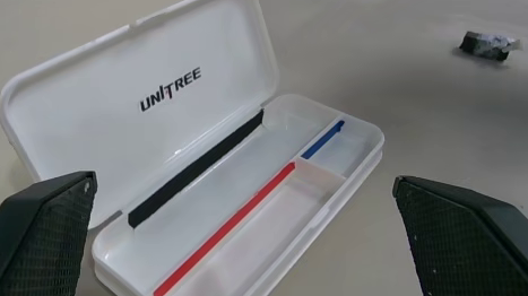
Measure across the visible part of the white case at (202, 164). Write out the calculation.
Physical span ≈ 15.2 cm
Edges: (89, 43), (293, 262)
Span in pixels = √((293 - 89)² + (262 - 43)²) = 299 px
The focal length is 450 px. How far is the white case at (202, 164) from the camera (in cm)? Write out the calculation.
Depth = focal length × physical span / span in pixels = 450 × 15.2 / 299 = 22.9 cm
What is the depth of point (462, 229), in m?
0.076
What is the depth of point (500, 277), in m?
0.067
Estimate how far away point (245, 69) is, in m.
0.320
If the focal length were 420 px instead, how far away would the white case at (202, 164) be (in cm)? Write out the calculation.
Depth = focal length × physical span / span in pixels = 420 × 15.2 / 299 = 21.4 cm
